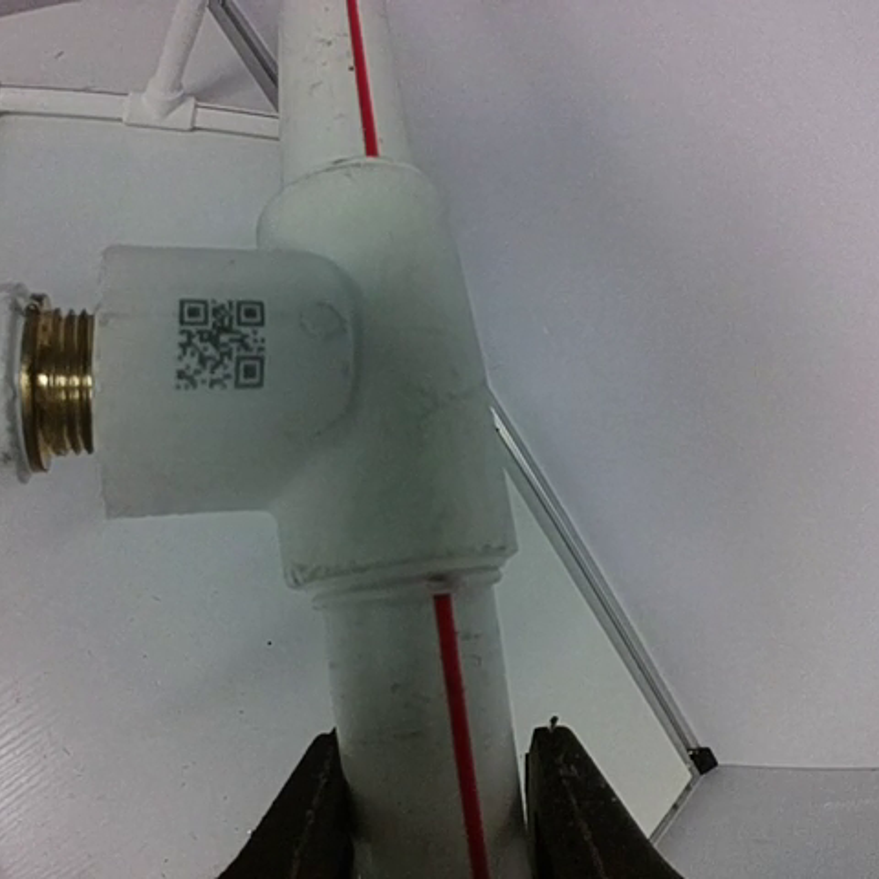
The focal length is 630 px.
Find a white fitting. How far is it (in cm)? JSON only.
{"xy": [224, 361], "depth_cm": 6.9}
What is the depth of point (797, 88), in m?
0.31
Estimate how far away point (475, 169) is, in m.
0.53
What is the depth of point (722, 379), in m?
0.45
